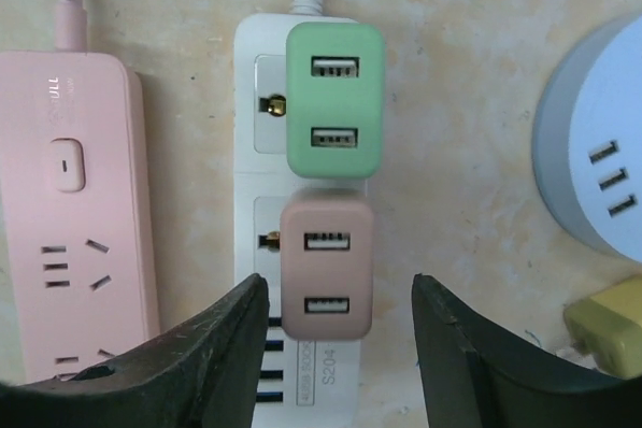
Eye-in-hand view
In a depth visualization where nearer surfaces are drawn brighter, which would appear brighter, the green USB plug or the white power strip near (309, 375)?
the green USB plug
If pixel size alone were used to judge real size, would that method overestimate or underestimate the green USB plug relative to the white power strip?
overestimate
